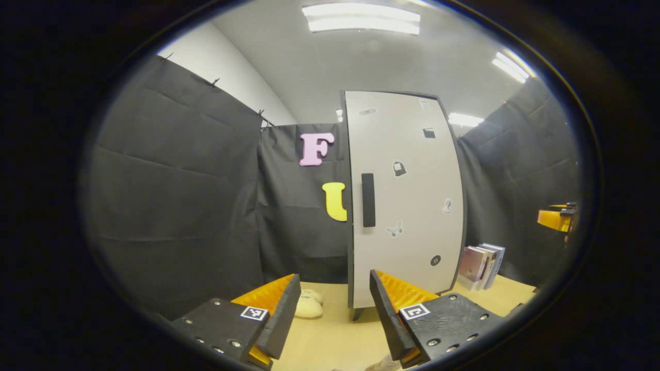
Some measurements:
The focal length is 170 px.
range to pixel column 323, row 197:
46.6 in.
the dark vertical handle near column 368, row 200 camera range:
16.6 in.
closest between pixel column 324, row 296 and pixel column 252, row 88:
Pixel column 324, row 296.
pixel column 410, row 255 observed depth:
15.5 in.
